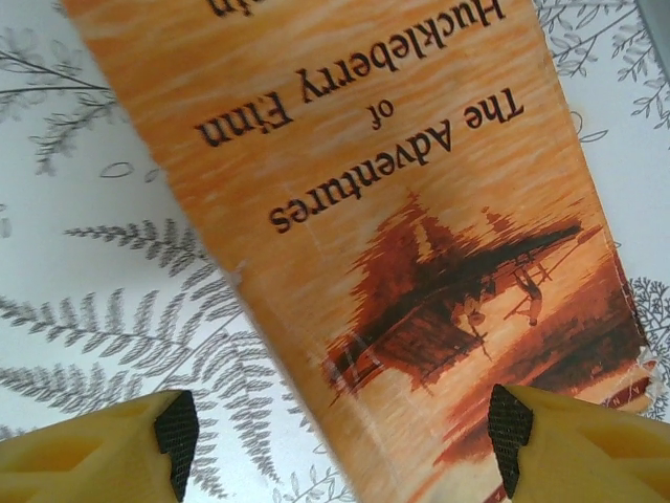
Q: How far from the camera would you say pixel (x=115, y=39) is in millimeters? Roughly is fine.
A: 82 mm
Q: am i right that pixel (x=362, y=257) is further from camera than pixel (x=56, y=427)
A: Yes
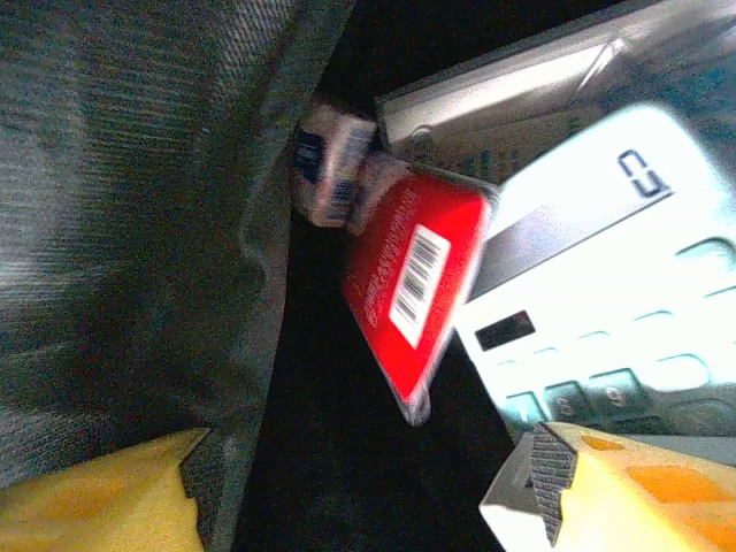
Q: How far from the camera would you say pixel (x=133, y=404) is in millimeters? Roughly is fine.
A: 88 mm
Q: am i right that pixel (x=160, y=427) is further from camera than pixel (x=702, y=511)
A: Yes
